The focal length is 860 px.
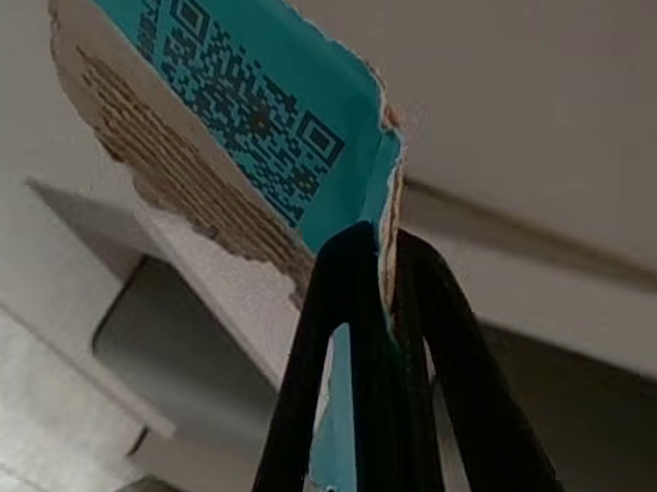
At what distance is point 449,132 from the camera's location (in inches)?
10.13

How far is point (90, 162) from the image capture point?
387mm

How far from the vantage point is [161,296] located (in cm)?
101.1

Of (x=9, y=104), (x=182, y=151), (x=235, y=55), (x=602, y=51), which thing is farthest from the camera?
(x=9, y=104)

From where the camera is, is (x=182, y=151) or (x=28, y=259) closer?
(x=182, y=151)

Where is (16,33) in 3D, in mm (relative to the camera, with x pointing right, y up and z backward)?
(-115, 78, -317)

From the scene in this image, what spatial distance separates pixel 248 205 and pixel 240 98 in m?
0.02

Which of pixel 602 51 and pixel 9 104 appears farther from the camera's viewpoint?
pixel 9 104

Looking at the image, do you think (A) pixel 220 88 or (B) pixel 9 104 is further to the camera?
(B) pixel 9 104

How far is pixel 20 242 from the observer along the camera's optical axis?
886 mm

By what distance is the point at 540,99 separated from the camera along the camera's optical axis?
226 mm

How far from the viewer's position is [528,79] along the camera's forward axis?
221 millimetres

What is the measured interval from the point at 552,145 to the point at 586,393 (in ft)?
1.94

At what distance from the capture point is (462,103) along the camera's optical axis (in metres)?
0.24

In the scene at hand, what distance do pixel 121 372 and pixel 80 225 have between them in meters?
0.18

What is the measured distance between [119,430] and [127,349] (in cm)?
20.4

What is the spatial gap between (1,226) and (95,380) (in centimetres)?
26.4

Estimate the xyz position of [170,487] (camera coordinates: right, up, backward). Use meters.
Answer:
(-0.221, -0.335, -1.171)

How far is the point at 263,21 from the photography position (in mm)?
118

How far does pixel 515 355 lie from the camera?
2.676ft

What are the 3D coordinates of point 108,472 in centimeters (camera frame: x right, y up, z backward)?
(-29.9, -30.7, -114.0)

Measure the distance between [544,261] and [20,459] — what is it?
2.870ft

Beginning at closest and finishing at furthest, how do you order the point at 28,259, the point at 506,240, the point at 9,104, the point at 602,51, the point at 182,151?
1. the point at 182,151
2. the point at 602,51
3. the point at 506,240
4. the point at 9,104
5. the point at 28,259
